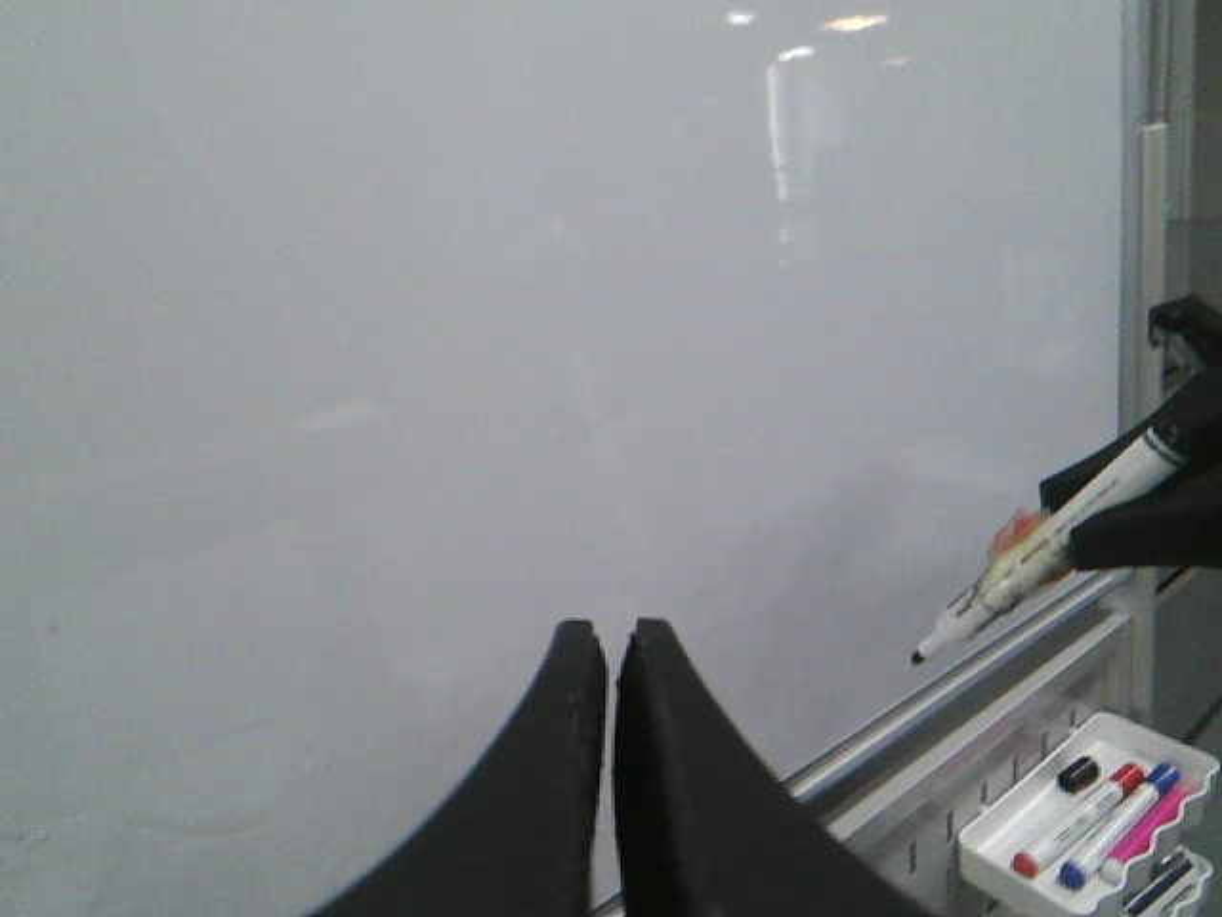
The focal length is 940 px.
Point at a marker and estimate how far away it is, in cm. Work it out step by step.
Pixel: (1028, 564)
Edges: (913, 663), (1170, 447)
Span in the image = sqrt((1170 - 913)^2 + (663 - 447)^2) = 336 px
True span ≈ 13.0 cm
Distance = focal length * true span / span in the image = 940 * 13.0 / 336 = 36.4 cm
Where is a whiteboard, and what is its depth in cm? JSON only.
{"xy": [443, 329], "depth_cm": 32.4}
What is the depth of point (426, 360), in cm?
32.1
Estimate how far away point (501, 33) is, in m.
0.32
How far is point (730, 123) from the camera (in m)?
0.40
